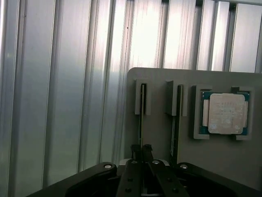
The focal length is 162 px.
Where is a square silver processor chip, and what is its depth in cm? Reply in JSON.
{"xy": [225, 113], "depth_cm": 17.0}
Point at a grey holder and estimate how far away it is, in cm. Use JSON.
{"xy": [159, 77], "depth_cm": 18.0}
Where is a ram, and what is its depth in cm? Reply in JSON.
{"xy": [140, 113], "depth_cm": 16.2}
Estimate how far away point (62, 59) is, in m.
0.184
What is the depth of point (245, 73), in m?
0.185
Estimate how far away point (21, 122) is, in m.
0.184
